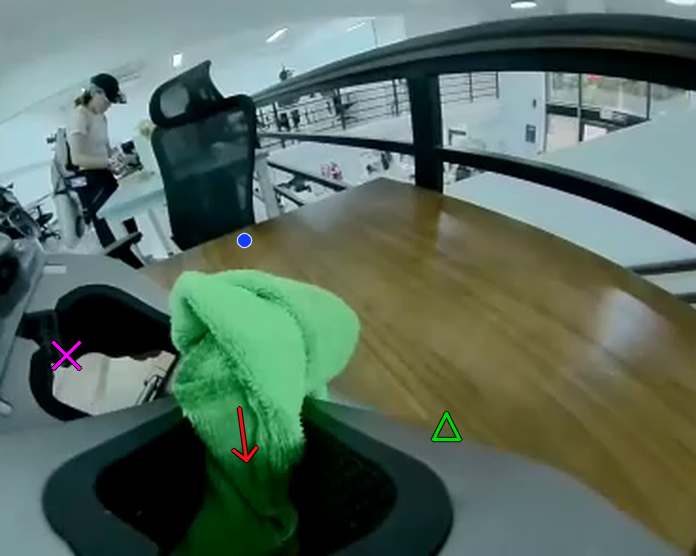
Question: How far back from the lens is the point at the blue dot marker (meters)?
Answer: 0.480 meters

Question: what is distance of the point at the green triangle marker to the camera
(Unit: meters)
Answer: 0.206 meters

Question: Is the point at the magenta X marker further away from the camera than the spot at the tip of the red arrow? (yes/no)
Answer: yes

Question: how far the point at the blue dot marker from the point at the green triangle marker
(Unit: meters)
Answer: 0.416 meters

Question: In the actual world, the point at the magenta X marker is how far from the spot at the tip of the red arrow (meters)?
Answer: 0.123 meters

